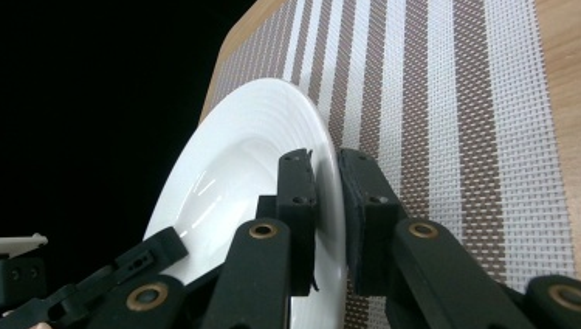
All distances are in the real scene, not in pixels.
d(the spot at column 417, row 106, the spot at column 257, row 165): 9 cm
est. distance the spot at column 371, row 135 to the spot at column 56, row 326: 20 cm
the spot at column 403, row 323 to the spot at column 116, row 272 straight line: 20 cm
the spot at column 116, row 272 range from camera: 21 cm
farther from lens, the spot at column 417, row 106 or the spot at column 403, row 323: the spot at column 417, row 106
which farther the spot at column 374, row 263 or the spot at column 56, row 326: the spot at column 56, row 326
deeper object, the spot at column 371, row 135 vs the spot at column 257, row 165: the spot at column 257, row 165
